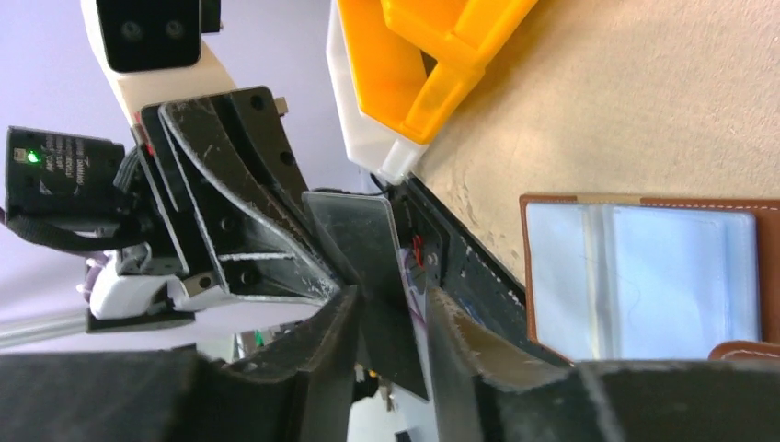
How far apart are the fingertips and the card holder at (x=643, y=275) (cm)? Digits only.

11.6

